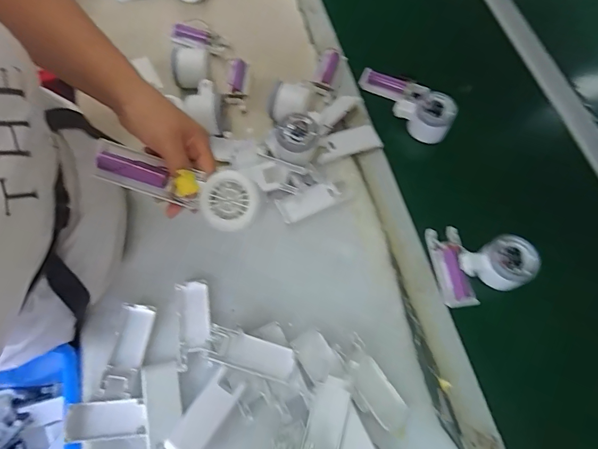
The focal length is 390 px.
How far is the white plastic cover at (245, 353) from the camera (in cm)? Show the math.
Endpoints: (206, 341), (294, 370)
Physical size ≈ 10.9 cm
Size in pixels = √((294 - 206)² + (370 - 341)²) = 93 px
Depth = focal length · physical size / size in pixels = 390 · 10.9 / 93 = 45.7 cm
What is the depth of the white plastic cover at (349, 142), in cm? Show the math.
Endpoints: (316, 159), (381, 141)
Physical size ≈ 10.2 cm
Size in pixels = √((381 - 316)² + (159 - 141)²) = 67 px
Depth = focal length · physical size / size in pixels = 390 · 10.2 / 67 = 59.4 cm
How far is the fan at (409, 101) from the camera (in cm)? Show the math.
Endpoints: (359, 81), (450, 127)
Physical size ≈ 16.3 cm
Size in pixels = √((450 - 359)² + (127 - 81)²) = 102 px
Depth = focal length · physical size / size in pixels = 390 · 16.3 / 102 = 62.3 cm
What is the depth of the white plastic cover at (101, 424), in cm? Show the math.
Endpoints: (64, 425), (146, 415)
Physical size ≈ 9.1 cm
Size in pixels = √((146 - 64)² + (425 - 415)²) = 83 px
Depth = focal length · physical size / size in pixels = 390 · 9.1 / 83 = 42.8 cm
